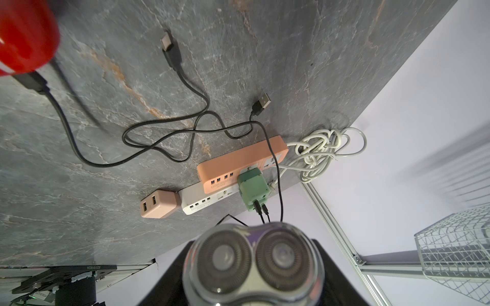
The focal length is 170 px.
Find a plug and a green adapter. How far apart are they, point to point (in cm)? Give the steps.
Plug: pixel (261, 104), depth ≈ 21.1 cm
Green adapter: pixel (254, 189), depth ≈ 28.2 cm
Difference across the image ≈ 11.2 cm
Depth difference = 28.2 − 21.1 = 7.1 cm
Total distance = √(difference across the image² + depth difference²) = √(11.2² + 7.1²) = 13.3 cm
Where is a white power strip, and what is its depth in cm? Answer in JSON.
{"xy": [196, 200], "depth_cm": 30.1}
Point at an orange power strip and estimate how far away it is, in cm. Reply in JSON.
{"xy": [220, 170], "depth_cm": 26.6}
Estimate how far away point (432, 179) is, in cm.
40.5
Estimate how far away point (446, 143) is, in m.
0.362
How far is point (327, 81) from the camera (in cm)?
26.1
